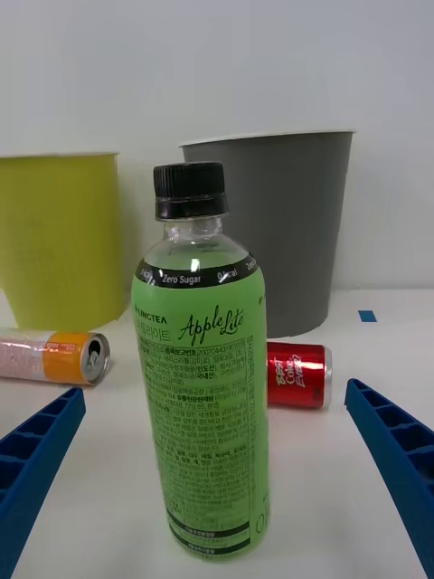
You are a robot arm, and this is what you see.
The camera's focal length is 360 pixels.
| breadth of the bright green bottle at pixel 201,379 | 5.8 centimeters |
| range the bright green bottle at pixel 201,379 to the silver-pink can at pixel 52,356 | 25.2 centimeters |
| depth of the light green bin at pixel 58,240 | 42.3 centimeters |
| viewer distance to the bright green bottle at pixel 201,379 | 14.9 centimeters |
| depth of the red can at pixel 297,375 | 28.8 centimeters |
